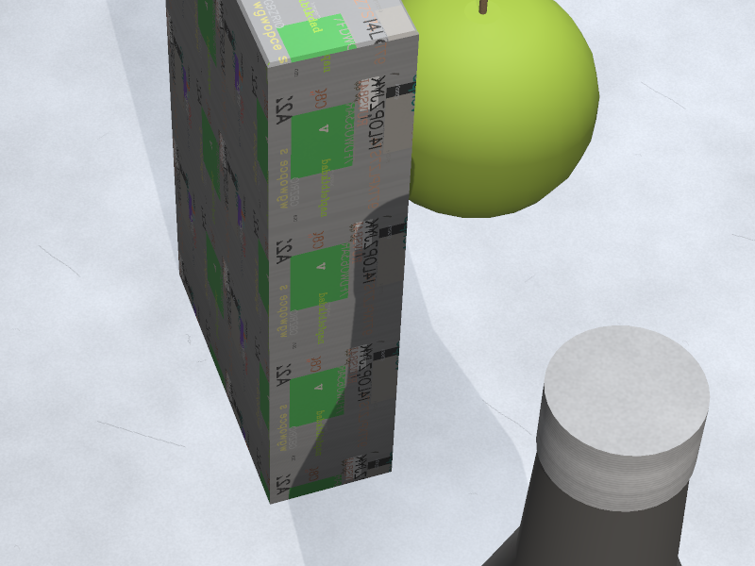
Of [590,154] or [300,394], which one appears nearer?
[300,394]

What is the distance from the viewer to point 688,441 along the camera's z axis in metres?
0.407

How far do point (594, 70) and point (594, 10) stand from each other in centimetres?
10.0

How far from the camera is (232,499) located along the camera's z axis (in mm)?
676

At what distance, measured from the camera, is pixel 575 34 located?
72.2 centimetres

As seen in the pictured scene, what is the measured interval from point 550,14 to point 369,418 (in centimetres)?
14.8

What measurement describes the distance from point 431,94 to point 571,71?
4.6 centimetres

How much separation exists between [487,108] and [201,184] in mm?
97

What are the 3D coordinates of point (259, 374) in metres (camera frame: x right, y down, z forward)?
(-0.033, 0.026, 0.642)

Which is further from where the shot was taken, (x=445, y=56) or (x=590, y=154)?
(x=590, y=154)

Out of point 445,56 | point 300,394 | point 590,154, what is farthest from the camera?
point 590,154

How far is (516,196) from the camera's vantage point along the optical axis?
0.720 m

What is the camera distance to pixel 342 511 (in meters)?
0.674

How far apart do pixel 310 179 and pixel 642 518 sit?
18.1cm

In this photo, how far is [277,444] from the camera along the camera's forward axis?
0.653m

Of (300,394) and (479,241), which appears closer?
(300,394)

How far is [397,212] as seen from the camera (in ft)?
1.954

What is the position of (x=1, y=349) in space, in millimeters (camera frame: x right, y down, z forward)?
(-117, 21, 710)

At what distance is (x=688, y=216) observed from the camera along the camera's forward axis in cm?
75.6

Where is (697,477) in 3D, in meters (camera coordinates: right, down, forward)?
(0.096, 0.058, 0.687)

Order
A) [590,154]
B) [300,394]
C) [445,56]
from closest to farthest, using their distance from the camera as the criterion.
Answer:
[300,394] → [445,56] → [590,154]

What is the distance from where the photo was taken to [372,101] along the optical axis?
561 mm

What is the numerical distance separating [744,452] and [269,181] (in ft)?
0.659
